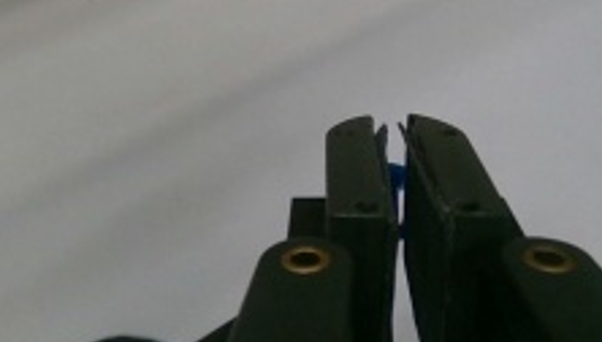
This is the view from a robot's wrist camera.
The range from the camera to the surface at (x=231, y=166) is 179 millimeters.
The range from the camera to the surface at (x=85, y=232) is 167 millimeters.
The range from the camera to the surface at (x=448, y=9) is 216 millimeters.
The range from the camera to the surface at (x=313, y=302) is 66 millimeters.
